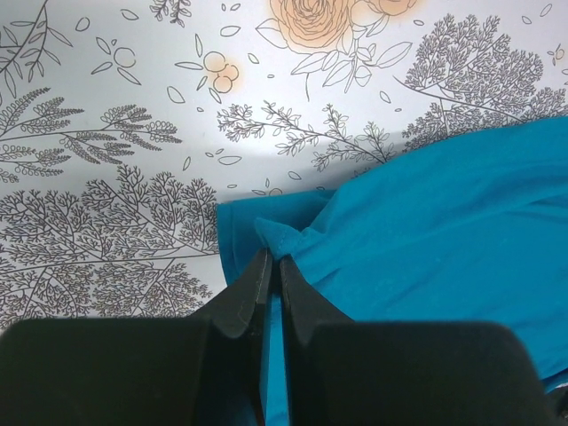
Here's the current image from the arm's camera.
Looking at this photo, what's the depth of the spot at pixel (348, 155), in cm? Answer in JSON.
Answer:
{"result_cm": 19}
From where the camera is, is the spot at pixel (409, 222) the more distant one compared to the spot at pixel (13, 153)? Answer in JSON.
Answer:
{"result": true}
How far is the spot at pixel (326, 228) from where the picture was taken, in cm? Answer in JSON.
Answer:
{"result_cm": 18}
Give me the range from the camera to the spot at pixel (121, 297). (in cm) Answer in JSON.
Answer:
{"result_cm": 19}
